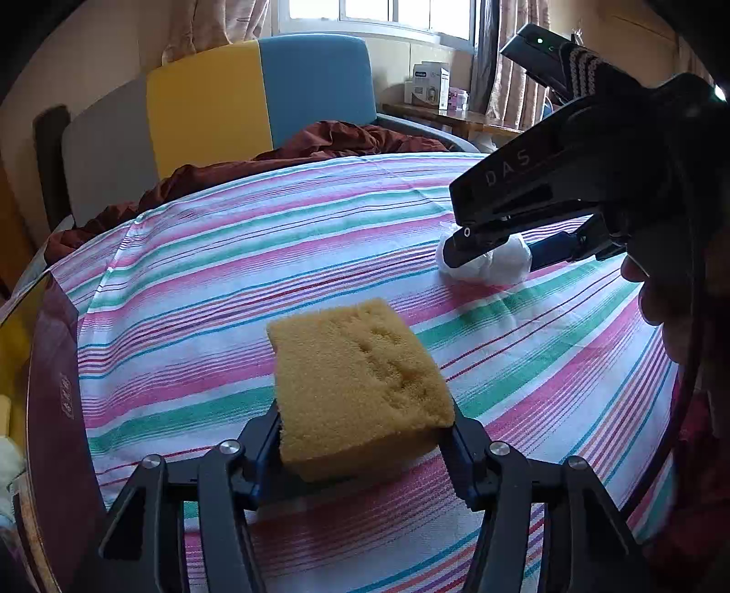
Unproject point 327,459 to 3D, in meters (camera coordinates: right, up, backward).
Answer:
(-0.011, -0.042, -0.077)

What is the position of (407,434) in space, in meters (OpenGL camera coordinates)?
(0.014, -0.037, -0.083)

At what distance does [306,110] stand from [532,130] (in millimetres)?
897

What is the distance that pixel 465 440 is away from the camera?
77 mm

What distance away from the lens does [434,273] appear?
19.2 centimetres

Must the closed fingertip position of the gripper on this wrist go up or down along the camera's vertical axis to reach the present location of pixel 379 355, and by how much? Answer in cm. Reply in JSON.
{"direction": "up", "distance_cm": 2.2}

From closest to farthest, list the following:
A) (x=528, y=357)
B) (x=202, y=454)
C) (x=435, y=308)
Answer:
(x=202, y=454), (x=528, y=357), (x=435, y=308)

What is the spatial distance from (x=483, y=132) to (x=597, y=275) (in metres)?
0.830

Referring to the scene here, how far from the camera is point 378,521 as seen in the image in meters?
0.088

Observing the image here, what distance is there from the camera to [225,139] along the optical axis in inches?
25.31

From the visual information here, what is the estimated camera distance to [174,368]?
0.132 m

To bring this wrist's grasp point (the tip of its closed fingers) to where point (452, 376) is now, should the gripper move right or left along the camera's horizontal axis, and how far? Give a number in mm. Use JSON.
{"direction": "right", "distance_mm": 46}

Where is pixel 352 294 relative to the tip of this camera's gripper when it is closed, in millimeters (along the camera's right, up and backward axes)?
(-6, 50, -45)

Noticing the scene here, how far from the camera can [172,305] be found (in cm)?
16.6

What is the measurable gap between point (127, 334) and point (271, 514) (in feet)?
0.528

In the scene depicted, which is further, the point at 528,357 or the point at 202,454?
the point at 528,357

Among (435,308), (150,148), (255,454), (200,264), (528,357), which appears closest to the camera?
(255,454)

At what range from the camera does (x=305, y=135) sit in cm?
47.0

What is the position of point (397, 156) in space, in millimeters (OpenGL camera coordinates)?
(55, 258, -389)

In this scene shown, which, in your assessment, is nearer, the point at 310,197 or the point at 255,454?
the point at 255,454

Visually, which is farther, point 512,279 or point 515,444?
point 512,279

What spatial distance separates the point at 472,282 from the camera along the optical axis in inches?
7.08

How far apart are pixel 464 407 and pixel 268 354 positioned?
10.3 cm

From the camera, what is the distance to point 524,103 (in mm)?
1028

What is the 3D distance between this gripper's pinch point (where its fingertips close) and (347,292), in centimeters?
7.0

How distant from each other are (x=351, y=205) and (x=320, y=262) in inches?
3.84

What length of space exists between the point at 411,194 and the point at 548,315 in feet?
0.655
